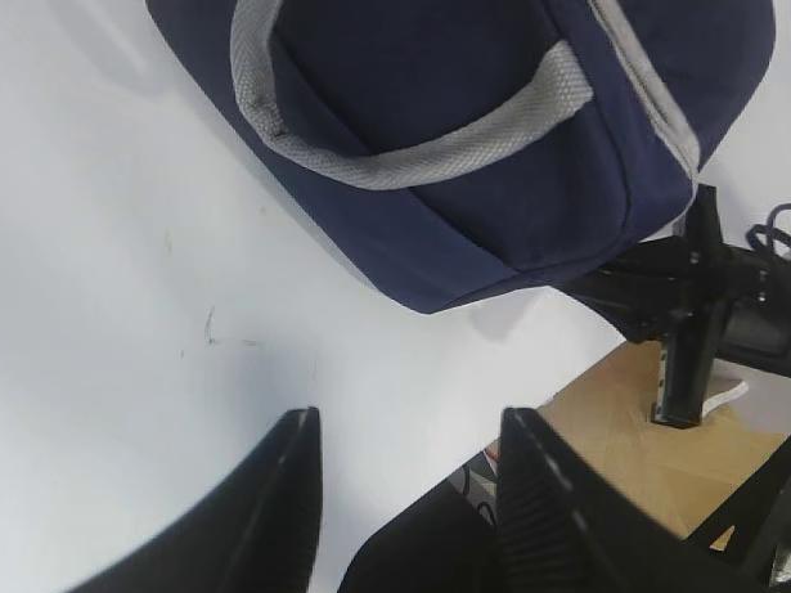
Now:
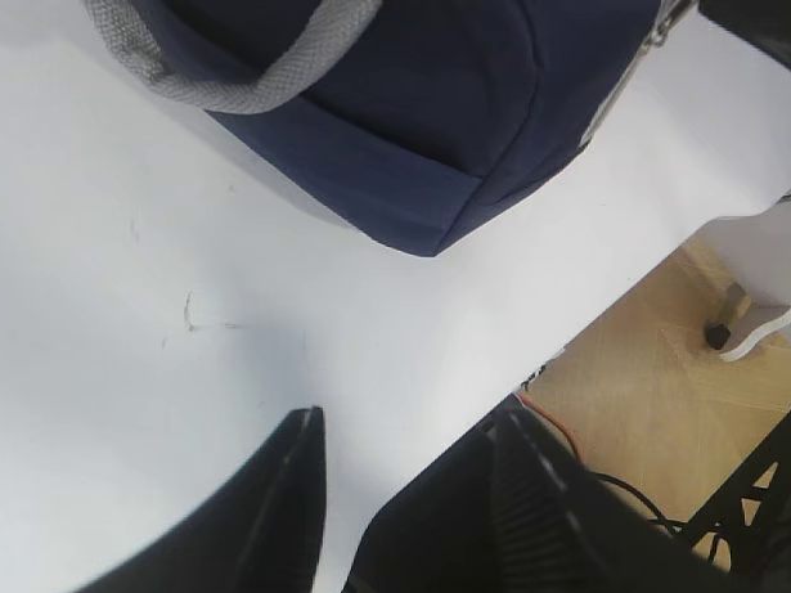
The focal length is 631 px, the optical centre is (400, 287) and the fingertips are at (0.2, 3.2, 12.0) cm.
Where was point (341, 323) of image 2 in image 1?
[347, 353]
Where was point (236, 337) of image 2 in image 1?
[251, 354]
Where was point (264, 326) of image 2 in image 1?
[278, 346]
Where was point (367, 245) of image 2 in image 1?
[373, 294]
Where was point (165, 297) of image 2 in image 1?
[188, 310]
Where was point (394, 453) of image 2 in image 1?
[384, 481]
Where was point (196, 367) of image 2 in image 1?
[211, 379]
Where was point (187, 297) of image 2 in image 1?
[209, 312]
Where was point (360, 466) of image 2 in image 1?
[354, 487]
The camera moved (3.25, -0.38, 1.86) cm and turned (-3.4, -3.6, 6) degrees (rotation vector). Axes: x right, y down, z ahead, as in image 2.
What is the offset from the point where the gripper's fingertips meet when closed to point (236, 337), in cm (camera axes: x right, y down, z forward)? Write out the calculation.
In image 1: (251, 354)
Lens distortion: small
With the camera's turn undone = (251, 354) rotated by (3.4, 3.6, -6) degrees = (299, 329)
Parallax in x = 299 - 236 = 63 px
Pixels from centre = 299 - 400 = -101 px
Depth = (focal length × move right - pixels from centre × move ahead) / parallax = (631 × 3.25 - (-101) × 1.86) / 63 = (2050.75 - (-187.86)) / 63 = 2238.61 / 63 = 35.5 cm
Right of the camera = (x - centre x) × depth / focal length = (236 - 400) × 35.5 / 631 = -9.2 cm
Down from the camera = (y - centre y) × depth / focal length = (337 - 287) × 35.5 / 631 = 2.8 cm
From the fingertips = (right, down, depth) - fingertips = (-9.2, 2.8, 35.5) - (0.2, 3.2, 12.0) = (-9.4, -0.4, 23.5) cm
Between the fingers? no
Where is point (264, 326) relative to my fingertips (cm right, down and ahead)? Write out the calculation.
In image 1: (278, 346)
Lens distortion: small
With the camera's turn undone = (278, 346) rotated by (3.4, 3.6, -6) degrees = (324, 318)
Parallax in x = 324 - 264 = 60 px
Pixels from centre = 324 - 400 = -76 px
Depth = (focal length × move right - pixels from centre × move ahead) / parallax = (631 × 3.25 - (-76) × 1.86) / 60 = (2050.75 - (-141.36)) / 60 = 2192.11 / 60 = 36.5 cm
Right of the camera = (x - centre x) × depth / focal length = (264 - 400) × 36.5 / 631 = -7.9 cm
Down from the camera = (y - centre y) × depth / focal length = (326 - 287) × 36.5 / 631 = 2.3 cm
From the fingertips = (right, down, depth) - fingertips = (-7.9, 2.3, 36.5) - (0.2, 3.2, 12.0) = (-8.1, -0.9, 24.5) cm
Between the fingers? no
